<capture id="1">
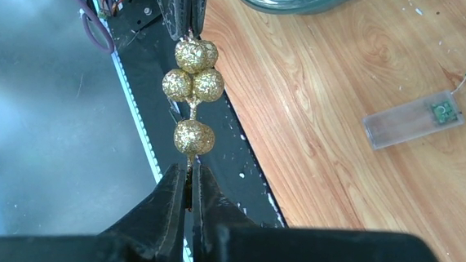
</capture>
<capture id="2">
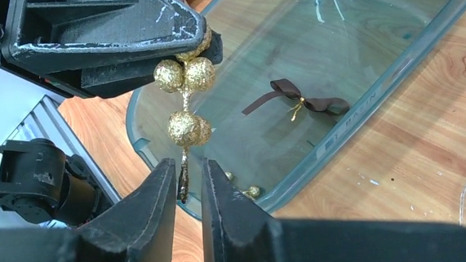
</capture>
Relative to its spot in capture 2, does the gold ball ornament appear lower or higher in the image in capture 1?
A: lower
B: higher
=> A
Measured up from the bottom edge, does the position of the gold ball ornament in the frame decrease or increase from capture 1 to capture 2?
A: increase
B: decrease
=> A
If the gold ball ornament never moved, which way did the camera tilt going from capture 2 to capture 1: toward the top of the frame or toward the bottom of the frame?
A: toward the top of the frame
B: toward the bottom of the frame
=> A
